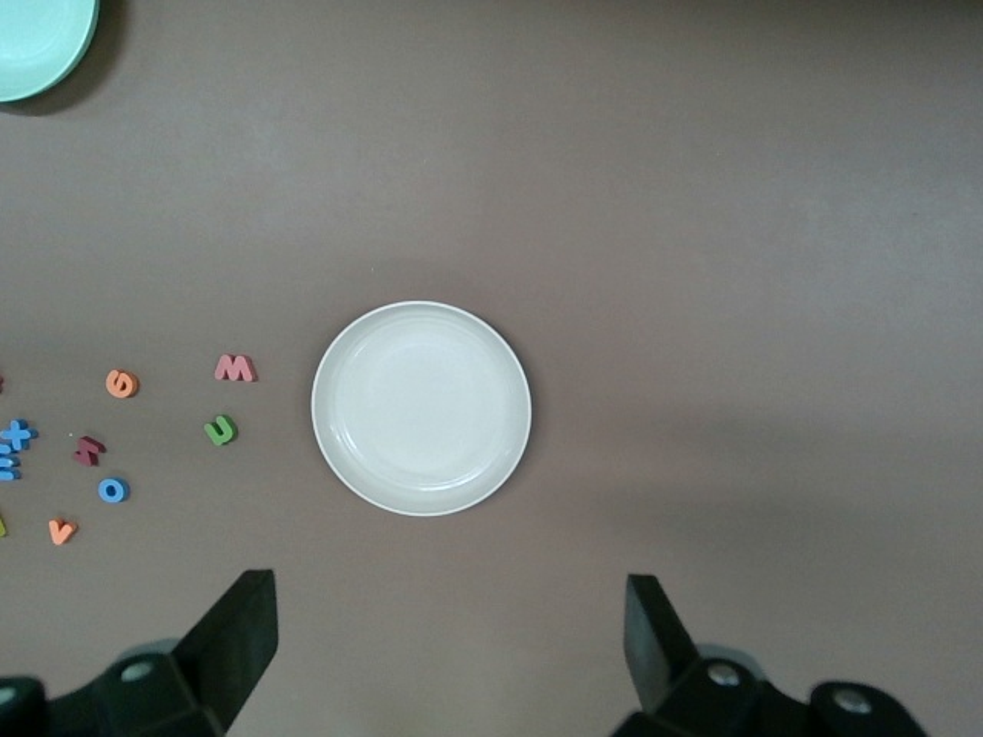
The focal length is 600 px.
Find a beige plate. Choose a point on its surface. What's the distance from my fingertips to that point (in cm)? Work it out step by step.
Where the fingertips would meet: pixel (456, 587), depth ≈ 16.4 cm
Beige plate: pixel (421, 407), depth ≈ 55.6 cm
Ahead = object depth − fingertip depth = 55.6 − 16.4 = 39.2 cm
Right of the fingertips ≈ -5.8 cm
Down from the fingertips ≈ -2.5 cm
Distance = √(ahead² + right² + down²) = √(39.2² + (-5.8)² + (-2.5)²) = 39.7 cm
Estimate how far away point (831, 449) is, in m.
0.551
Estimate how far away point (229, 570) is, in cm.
59.8
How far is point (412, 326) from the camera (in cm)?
53.8
